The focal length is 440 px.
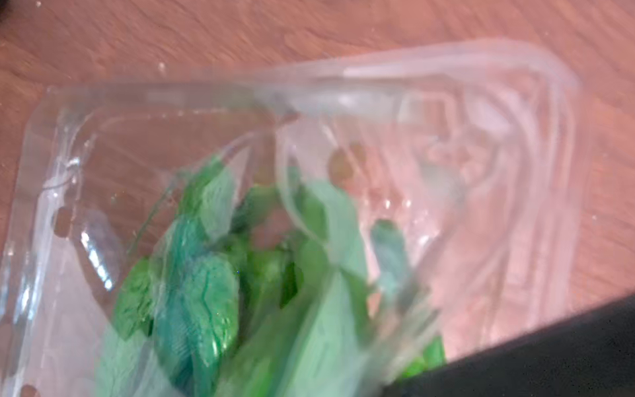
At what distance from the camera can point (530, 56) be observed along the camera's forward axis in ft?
0.695

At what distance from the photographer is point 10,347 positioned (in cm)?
15.3

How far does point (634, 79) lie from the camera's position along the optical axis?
218mm

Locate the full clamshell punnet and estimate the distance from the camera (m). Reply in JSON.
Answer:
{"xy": [16, 329], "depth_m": 0.155}

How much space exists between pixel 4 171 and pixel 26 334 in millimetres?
65

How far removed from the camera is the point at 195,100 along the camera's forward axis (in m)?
0.182

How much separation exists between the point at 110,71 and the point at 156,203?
0.185 feet

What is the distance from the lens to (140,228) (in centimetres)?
17.0

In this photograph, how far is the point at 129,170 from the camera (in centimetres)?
17.3

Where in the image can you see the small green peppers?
(195,316)

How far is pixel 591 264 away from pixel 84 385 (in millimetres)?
207

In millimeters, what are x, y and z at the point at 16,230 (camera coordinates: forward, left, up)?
(160, 124, -12)

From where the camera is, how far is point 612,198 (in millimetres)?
210

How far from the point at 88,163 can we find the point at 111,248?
0.035 m

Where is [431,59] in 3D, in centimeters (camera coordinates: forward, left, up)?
(20.4, -4.3, 5.1)

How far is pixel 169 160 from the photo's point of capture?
177mm
